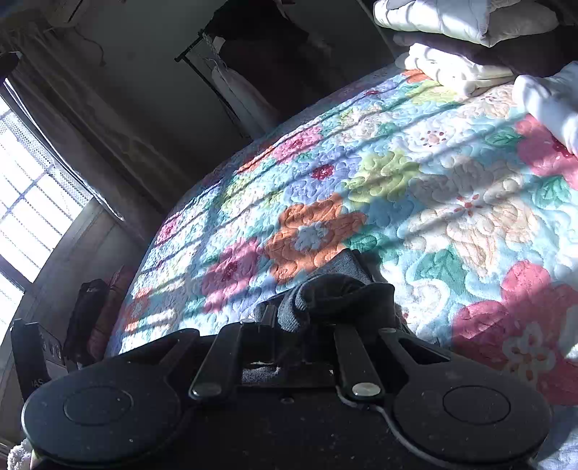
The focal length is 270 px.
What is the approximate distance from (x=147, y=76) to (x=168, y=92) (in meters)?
0.18

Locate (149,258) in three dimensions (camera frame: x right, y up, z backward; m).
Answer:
(-0.495, -0.027, -0.888)

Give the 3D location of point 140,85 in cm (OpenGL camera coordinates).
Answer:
(-81.0, 92.4, -112.7)

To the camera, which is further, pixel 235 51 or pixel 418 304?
pixel 235 51

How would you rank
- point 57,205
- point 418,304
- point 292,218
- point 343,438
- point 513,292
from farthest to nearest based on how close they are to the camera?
1. point 57,205
2. point 292,218
3. point 418,304
4. point 513,292
5. point 343,438

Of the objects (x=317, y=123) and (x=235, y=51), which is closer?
(x=317, y=123)

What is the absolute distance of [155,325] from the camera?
54.1 centimetres

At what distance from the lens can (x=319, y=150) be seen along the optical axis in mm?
557

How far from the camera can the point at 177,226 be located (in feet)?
2.94

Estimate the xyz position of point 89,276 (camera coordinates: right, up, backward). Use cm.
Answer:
(-91.8, -12.0, -100.9)

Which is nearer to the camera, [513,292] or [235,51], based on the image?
[513,292]

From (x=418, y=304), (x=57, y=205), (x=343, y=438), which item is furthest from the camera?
(x=57, y=205)

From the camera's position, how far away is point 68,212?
120.1 cm

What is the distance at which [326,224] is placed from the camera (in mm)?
393

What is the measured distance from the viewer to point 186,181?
4.418 feet

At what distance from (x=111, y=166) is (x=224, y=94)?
0.63 metres

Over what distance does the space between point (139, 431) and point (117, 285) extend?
3.373 ft

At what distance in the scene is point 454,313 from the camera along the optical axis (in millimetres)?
207

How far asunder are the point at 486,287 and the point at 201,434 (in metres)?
0.26

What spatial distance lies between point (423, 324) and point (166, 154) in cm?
144.5

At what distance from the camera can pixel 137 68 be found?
1.09m

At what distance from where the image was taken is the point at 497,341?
0.17 m

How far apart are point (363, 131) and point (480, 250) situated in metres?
0.37
